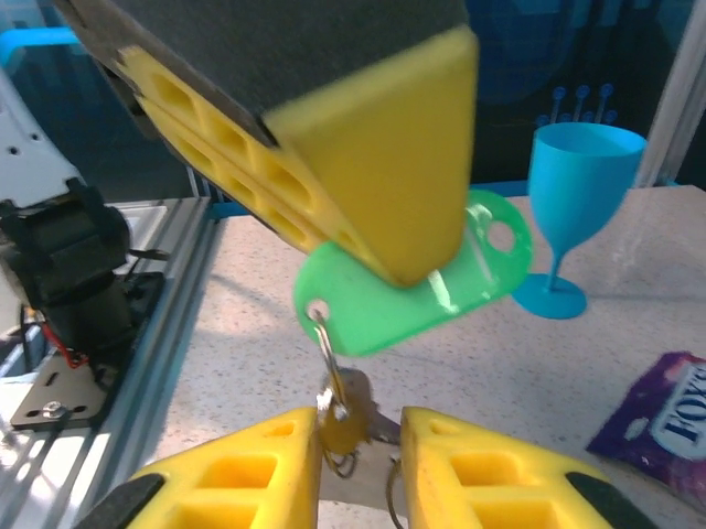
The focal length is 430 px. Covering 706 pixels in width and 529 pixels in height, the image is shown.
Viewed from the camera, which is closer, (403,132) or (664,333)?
(403,132)

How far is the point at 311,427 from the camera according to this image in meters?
0.08

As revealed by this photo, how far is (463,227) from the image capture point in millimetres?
77

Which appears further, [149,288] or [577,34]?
[577,34]

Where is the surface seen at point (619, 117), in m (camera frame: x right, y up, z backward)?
(0.413, 0.237, -0.667)

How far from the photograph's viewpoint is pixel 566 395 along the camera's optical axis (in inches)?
13.54

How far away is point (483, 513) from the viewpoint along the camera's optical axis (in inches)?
2.28

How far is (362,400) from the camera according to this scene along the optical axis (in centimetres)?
9.0

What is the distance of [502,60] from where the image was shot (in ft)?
1.99

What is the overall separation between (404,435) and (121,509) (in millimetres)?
53

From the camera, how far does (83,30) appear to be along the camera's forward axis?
71mm

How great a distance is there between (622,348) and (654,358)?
0.03 meters

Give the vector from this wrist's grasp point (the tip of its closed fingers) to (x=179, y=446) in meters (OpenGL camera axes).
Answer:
(-0.131, -0.097, -0.223)

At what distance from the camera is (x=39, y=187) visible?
31.0cm

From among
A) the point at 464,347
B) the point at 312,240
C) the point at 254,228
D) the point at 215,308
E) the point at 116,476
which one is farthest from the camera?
the point at 254,228

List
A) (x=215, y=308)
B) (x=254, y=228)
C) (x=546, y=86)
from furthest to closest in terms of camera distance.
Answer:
(x=546, y=86) > (x=254, y=228) > (x=215, y=308)

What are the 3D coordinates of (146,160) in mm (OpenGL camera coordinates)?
(-310, 162, -639)

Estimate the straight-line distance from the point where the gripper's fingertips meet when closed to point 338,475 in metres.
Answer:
0.01

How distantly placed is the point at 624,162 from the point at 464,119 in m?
0.33

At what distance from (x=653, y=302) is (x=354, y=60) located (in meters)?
0.49

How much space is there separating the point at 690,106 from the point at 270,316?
0.68m

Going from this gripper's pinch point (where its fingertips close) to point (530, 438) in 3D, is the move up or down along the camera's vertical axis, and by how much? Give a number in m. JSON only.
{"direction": "down", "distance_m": 0.089}

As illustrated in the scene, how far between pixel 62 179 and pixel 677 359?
0.51 m

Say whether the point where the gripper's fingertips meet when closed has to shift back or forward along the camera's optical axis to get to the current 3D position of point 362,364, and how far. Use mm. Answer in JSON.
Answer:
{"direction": "forward", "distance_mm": 286}

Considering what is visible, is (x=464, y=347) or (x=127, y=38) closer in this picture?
(x=127, y=38)

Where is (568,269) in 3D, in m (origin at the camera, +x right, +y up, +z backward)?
(0.242, -0.001, -0.486)

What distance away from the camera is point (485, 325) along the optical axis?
414 mm
